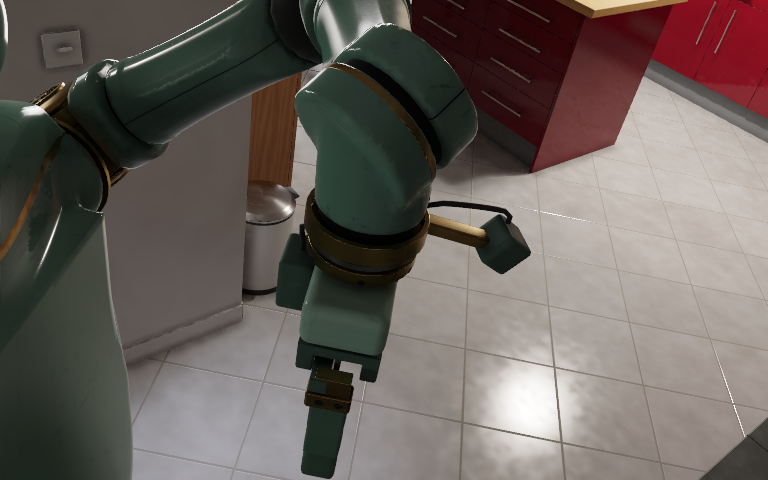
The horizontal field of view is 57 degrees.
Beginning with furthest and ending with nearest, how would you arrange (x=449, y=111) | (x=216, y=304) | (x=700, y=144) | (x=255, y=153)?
(x=700, y=144) → (x=255, y=153) → (x=216, y=304) → (x=449, y=111)

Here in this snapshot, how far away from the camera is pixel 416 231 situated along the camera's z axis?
0.392m

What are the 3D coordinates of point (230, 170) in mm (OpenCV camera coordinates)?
(-461, -209, 2118)

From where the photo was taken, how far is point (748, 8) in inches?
169.60

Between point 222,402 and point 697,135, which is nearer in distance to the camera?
point 222,402

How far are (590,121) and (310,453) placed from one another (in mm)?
3629

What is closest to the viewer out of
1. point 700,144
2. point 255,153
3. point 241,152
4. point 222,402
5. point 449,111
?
point 449,111

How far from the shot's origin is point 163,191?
2008 mm

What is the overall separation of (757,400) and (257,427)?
1.868m

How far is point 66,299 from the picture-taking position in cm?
60.1

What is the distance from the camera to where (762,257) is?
3445 millimetres

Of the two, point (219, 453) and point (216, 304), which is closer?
point (219, 453)

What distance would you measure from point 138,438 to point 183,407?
0.166 metres

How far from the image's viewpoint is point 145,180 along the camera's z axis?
1948 mm

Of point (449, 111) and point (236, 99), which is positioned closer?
point (449, 111)

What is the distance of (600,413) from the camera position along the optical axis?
8.177 ft

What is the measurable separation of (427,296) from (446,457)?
0.745 metres

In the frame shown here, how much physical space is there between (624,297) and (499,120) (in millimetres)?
1232

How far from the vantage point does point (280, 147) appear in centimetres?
278.9

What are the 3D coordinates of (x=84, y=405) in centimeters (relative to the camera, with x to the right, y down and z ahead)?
(-27.8, 15.3, 65.3)

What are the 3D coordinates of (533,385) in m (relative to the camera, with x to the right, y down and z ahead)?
(0.540, 0.525, 2.544)

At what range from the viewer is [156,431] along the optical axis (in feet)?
7.044

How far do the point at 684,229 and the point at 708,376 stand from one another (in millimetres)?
1018
